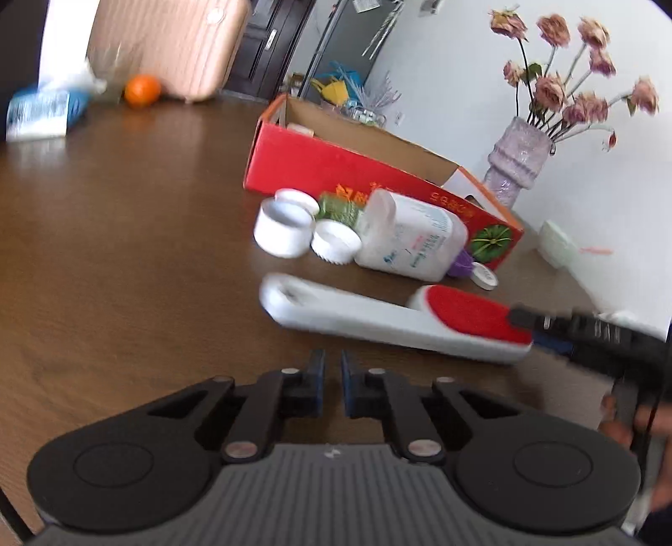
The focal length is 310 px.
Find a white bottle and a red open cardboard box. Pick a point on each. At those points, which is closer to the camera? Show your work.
White bottle: pixel (416, 240), depth ≈ 23.6 cm
Red open cardboard box: pixel (336, 168), depth ≈ 27.1 cm
Depths: 23.6 < 27.1
Closer to the camera: white bottle
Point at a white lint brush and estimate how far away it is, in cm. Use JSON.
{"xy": [378, 319], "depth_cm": 17.6}
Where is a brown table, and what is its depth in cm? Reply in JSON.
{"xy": [126, 252], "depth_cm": 17.0}
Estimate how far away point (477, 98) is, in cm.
109.6
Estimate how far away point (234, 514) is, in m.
0.039
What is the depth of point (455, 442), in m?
0.071
